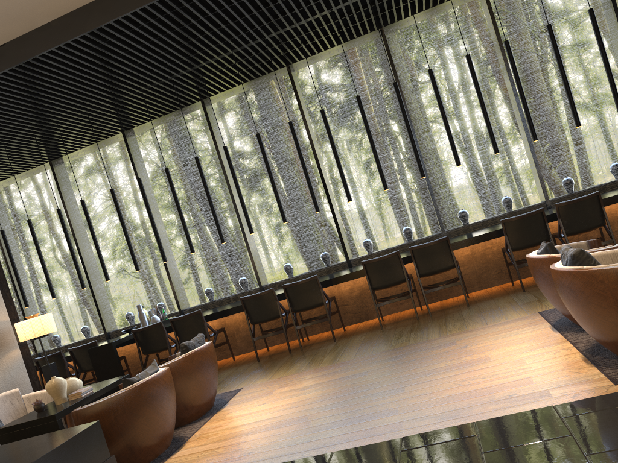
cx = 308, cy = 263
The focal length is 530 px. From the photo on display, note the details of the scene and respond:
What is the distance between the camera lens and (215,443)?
12.7ft

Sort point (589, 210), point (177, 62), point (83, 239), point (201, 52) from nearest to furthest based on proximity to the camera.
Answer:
point (589, 210)
point (201, 52)
point (177, 62)
point (83, 239)

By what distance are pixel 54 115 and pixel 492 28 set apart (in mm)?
6253

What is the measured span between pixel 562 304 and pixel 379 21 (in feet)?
18.3

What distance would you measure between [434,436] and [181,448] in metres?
2.08

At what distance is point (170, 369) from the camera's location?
179 inches

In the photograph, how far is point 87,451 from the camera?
315cm

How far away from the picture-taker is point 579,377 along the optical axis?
3021mm

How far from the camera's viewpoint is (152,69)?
6.81 metres

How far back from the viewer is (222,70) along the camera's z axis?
8.22 metres

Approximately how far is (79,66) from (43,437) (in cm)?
450

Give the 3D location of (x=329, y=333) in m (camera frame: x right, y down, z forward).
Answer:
(0.27, 0.93, 7.04)

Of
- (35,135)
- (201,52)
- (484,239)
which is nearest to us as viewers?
(484,239)

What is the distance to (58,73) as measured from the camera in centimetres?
624

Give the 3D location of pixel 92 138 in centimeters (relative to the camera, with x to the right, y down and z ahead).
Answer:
(-356, -204, 877)

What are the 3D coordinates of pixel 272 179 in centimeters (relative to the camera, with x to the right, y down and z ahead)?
(-49, -113, 723)

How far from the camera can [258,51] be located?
7.53 meters

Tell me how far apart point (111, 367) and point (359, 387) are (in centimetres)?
392

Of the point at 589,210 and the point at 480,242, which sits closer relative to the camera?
the point at 589,210

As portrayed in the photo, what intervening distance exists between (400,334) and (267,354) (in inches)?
79.5

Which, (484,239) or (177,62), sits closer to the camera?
(484,239)

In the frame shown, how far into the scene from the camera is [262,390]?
506cm

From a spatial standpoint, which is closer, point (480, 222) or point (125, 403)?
point (125, 403)
